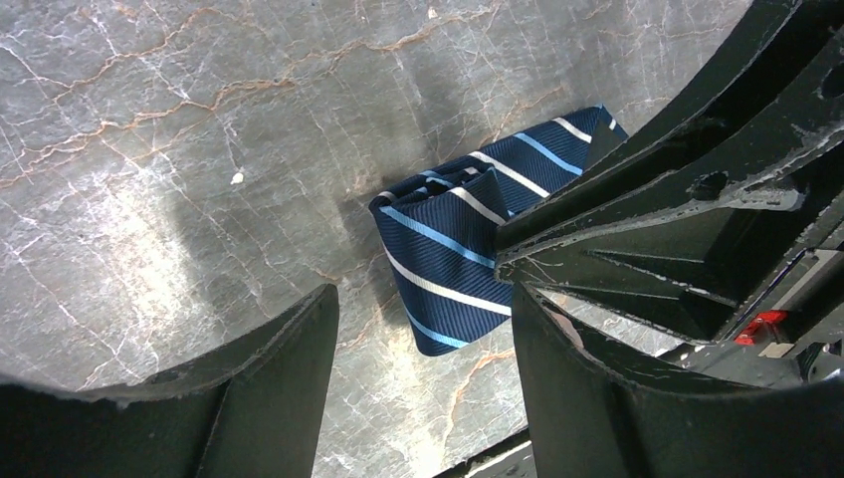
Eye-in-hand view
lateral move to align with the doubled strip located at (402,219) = 0.7 cm to the left
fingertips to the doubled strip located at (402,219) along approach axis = 2.3 cm
